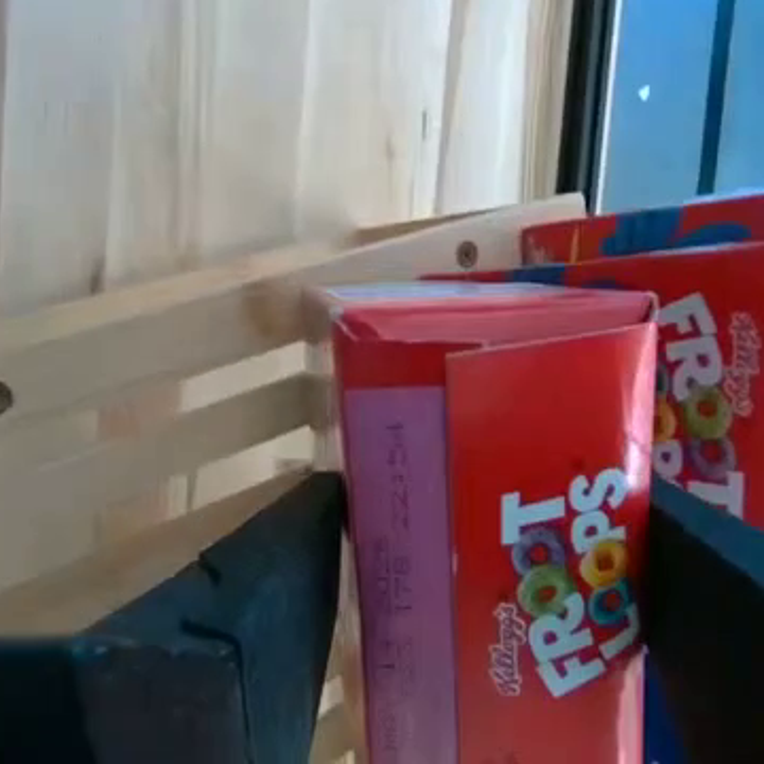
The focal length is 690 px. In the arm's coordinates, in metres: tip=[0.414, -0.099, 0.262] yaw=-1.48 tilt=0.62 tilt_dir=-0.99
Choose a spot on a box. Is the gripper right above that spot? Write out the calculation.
Box: pixel (493, 374)
Going straight down, the gripper lands at: (492, 499)
Error right in the picture ~ -0.015 m
Error up in the picture ~ 0.021 m
Picture right, in the arm's axes = (cos(yaw), sin(yaw)) = (cos(-1.48), sin(-1.48)) = (0.091, -0.996)
Picture up, in the arm's axes = (-sin(yaw), cos(yaw)) = (0.996, 0.091)
Move = error right * picture right + error up * picture up = -0.015 * (0.091, -0.996) + 0.021 * (0.996, 0.091) = (0.020, 0.017) m
Target = tip + move = (0.414, -0.099) + (0.020, 0.017) = (0.434, -0.082) m
Length of the move = sqrt(0.020**2 + 0.017**2) = 0.026 m
Lined up (within 0.02 m)? 0.026 >= 0.02, so no
